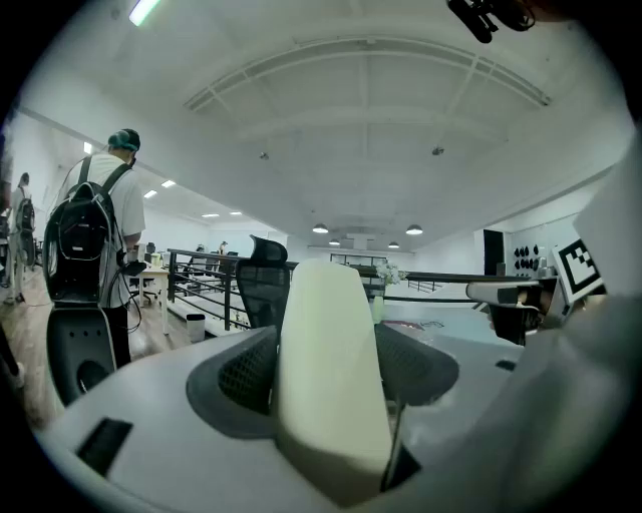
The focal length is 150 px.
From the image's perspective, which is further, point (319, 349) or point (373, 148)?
point (373, 148)

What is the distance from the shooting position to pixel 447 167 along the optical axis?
2430 mm

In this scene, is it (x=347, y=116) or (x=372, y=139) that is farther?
(x=372, y=139)

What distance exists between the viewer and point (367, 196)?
4146mm

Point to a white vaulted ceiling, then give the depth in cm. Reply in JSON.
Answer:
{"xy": [371, 130], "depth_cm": 216.2}

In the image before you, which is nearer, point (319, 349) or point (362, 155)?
point (319, 349)

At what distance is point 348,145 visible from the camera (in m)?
2.60

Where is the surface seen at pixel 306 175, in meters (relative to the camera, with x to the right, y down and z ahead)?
(-0.432, -2.011, 3.555)

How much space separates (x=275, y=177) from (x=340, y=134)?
2011mm

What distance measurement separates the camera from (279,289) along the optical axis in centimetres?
95.1

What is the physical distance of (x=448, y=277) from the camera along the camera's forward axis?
0.73m

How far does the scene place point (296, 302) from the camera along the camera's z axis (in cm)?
9.6

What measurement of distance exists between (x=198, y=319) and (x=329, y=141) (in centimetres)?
355.5

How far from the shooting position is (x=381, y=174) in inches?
128.36

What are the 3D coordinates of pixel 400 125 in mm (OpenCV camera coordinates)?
(1290, -2174, 1908)

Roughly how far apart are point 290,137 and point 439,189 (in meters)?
3.72

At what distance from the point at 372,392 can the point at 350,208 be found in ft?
16.73

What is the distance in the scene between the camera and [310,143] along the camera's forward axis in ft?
8.55
